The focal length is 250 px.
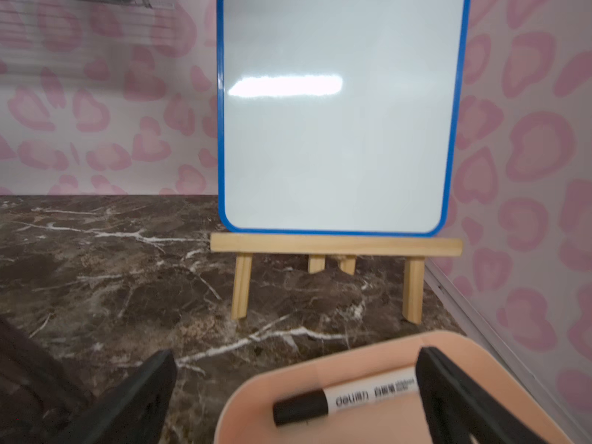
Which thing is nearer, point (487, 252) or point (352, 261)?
point (352, 261)

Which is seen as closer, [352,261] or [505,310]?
[352,261]

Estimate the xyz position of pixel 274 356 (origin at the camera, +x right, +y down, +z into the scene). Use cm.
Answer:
(-2.0, 11.2, 22.1)

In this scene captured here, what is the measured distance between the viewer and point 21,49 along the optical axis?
36.6 cm

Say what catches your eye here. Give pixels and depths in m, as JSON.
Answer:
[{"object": "black-capped marker", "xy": [343, 400], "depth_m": 0.180}, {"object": "pink tray", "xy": [362, 353], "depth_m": 0.184}]

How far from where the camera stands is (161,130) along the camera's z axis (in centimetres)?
44.9

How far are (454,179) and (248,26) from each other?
36.0 centimetres

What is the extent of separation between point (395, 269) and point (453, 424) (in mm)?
270

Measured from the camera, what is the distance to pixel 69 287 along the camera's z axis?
266mm

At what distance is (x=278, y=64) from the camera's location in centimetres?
21.1

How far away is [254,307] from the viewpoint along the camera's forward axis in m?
0.26

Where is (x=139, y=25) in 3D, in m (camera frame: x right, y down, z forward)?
(-0.240, -0.280, 0.376)

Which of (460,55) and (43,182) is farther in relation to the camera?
(43,182)

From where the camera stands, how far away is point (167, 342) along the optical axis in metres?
0.22

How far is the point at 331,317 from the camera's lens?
0.853 ft

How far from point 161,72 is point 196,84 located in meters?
0.06

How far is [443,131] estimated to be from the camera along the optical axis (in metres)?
0.23

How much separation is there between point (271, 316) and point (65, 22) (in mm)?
494
